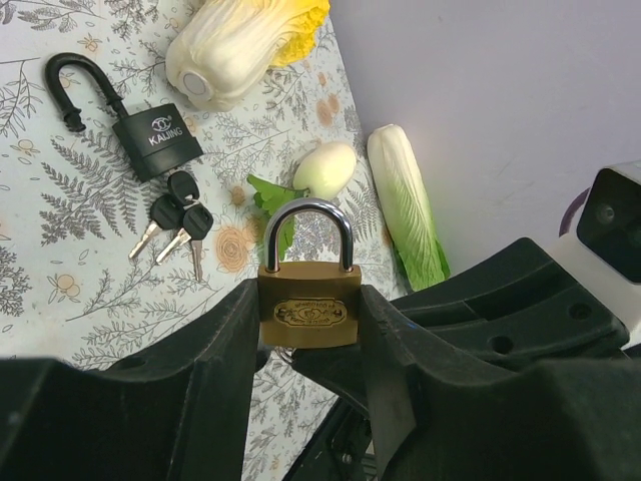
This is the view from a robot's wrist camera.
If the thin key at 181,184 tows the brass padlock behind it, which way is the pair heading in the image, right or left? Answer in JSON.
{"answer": "left"}
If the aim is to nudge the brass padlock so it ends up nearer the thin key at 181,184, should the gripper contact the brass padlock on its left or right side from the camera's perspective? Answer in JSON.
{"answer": "right"}
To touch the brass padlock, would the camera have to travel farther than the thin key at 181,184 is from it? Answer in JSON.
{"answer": "no"}
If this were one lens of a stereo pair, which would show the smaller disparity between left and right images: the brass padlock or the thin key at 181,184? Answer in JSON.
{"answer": "the thin key"}
